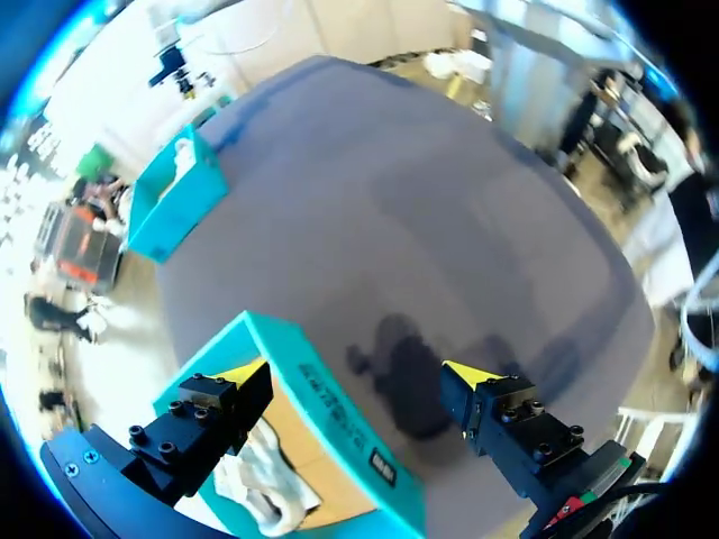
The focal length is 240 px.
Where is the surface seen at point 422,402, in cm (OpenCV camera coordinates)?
(9.8, 19.2, 31.2)

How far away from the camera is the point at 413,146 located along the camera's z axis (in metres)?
0.453

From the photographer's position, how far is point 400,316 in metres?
0.358

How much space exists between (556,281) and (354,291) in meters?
0.366

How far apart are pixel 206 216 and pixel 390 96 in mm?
610

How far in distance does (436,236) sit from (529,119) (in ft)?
2.287

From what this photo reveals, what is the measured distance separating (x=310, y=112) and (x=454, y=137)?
16.34 inches

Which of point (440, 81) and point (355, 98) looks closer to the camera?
point (355, 98)

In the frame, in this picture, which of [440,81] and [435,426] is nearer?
[435,426]

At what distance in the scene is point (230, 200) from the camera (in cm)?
52.3

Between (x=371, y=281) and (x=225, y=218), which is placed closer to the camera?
(x=371, y=281)

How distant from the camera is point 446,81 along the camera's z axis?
1628 mm

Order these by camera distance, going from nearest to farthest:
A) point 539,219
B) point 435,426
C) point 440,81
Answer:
point 435,426 → point 539,219 → point 440,81

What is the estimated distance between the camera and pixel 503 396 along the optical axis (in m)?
0.062

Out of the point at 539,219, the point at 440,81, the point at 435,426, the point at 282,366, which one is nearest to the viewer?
the point at 282,366

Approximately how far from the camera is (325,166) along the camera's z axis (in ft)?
1.586

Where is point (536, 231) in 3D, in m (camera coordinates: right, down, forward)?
(0.332, -0.080, 0.346)

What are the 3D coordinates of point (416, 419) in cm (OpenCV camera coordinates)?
(8.9, 21.9, 30.5)

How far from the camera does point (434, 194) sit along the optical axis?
0.408 metres

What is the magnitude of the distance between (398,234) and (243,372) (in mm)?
349

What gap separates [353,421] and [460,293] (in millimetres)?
249

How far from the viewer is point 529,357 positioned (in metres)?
0.292

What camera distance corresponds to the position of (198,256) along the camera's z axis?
0.493 metres
